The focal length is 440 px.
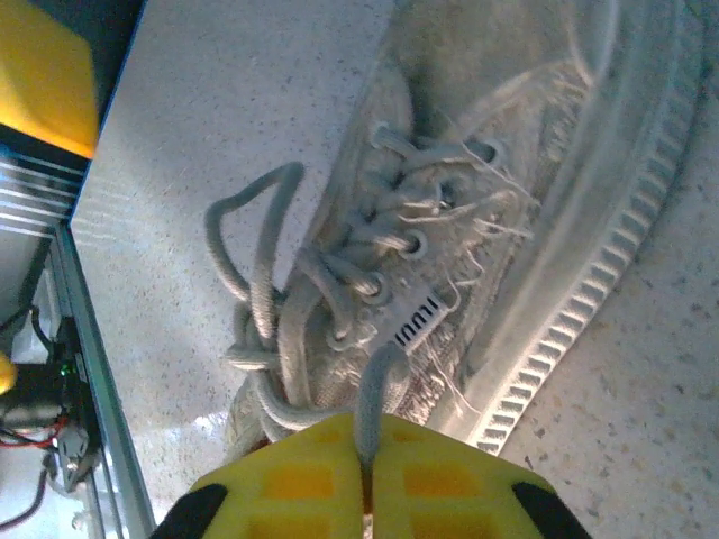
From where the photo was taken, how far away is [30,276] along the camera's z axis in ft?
2.24

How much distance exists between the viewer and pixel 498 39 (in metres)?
0.13

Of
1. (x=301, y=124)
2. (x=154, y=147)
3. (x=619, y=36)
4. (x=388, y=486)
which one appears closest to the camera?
(x=388, y=486)

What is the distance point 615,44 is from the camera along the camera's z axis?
100 mm

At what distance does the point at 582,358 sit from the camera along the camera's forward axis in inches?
5.20

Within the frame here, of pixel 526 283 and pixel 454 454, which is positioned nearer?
pixel 454 454

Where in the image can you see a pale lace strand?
[376,382]

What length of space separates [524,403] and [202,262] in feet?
0.81

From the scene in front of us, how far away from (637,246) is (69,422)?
0.50 m

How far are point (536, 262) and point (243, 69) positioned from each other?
290 millimetres

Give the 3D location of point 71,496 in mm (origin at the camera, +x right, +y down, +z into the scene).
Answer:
(-280, 216, 421)

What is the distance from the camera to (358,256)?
113 mm

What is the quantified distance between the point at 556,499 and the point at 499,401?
68 millimetres

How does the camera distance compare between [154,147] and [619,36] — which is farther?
[154,147]

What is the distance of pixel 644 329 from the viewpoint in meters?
0.12

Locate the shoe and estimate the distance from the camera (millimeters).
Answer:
(506, 190), 109 millimeters

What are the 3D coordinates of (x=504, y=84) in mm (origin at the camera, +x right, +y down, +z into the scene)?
(37, -48, 111)

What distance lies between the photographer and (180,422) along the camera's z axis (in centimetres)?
29.6

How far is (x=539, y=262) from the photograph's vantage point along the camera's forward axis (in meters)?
0.11
